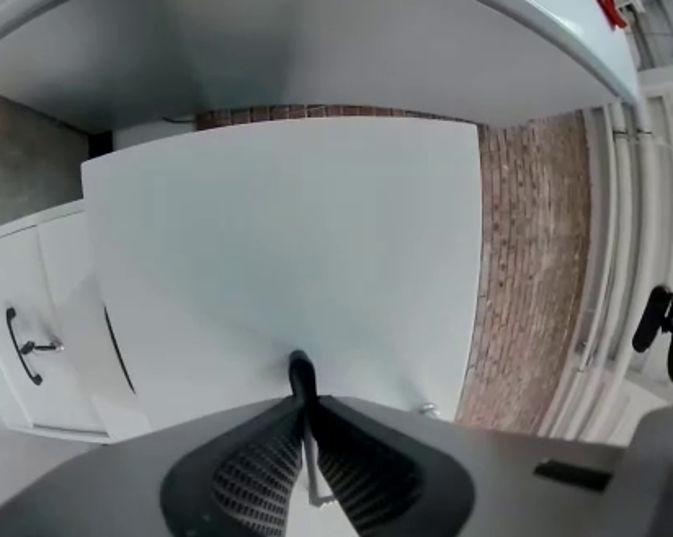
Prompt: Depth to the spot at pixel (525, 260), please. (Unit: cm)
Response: Approx. 109.0 centimeters

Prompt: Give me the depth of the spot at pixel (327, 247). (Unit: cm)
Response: Approx. 11.1 centimeters

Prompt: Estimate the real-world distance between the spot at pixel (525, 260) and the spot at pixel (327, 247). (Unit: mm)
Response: Approx. 1353 millimeters

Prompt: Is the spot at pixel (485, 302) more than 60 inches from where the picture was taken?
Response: Nope

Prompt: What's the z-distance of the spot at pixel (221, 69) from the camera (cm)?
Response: Approx. 39.9 centimeters

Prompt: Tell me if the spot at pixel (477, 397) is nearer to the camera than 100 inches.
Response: Yep

